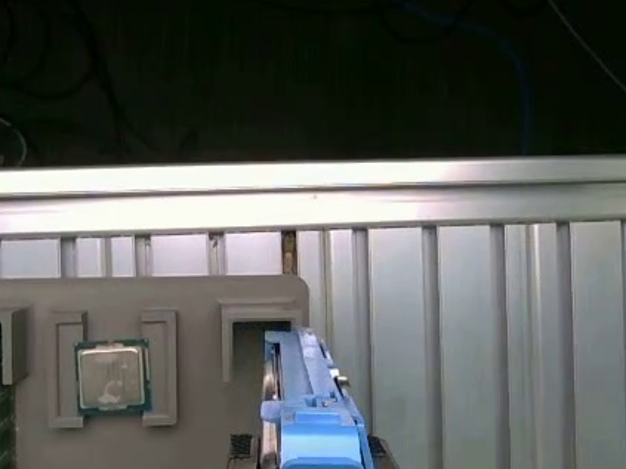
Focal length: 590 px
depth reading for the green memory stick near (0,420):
27.6 cm
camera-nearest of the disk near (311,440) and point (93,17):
the disk near (311,440)
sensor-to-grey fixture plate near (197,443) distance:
30.4 cm
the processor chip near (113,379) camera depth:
28.9 cm
